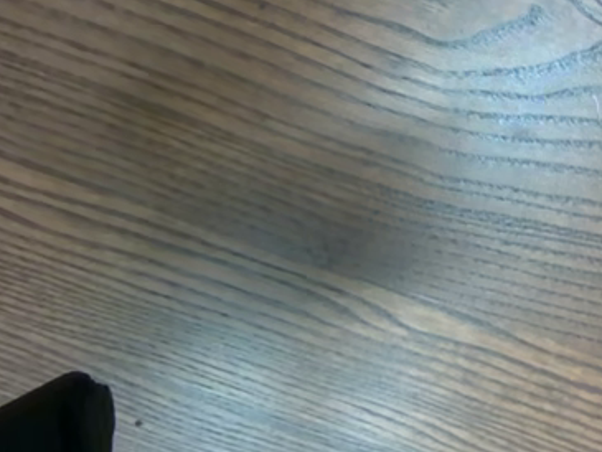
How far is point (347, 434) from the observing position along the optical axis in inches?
9.38

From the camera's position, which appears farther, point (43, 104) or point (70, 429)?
point (43, 104)

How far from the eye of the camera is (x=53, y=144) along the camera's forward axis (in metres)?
0.215

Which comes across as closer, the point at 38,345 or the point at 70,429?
the point at 70,429

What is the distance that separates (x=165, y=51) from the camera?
0.201m

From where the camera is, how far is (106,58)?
20.4cm

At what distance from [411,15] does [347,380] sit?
0.150m

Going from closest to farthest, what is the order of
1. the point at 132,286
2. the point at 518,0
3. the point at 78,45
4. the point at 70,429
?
the point at 70,429 < the point at 518,0 < the point at 78,45 < the point at 132,286

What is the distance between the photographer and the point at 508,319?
216 mm

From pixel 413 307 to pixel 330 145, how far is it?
7.5 cm

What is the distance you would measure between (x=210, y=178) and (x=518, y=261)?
0.127m

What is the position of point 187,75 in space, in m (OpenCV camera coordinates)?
(-0.041, -0.056, 0.203)

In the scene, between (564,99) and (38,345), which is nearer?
(564,99)

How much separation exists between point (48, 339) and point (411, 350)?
0.153 metres

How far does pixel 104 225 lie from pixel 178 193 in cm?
3.3

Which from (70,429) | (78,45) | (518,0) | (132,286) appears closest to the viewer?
(70,429)

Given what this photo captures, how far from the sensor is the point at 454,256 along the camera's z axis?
21.1cm

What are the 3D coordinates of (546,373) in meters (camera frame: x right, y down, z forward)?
(0.106, 0.064, 0.221)

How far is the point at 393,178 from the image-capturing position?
20.5 cm

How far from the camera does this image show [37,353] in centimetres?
24.1

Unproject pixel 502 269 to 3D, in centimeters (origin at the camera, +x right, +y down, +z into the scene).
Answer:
(8.2, 1.8, 21.1)

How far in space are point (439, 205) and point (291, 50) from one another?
8.1 centimetres

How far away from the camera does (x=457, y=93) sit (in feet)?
0.637
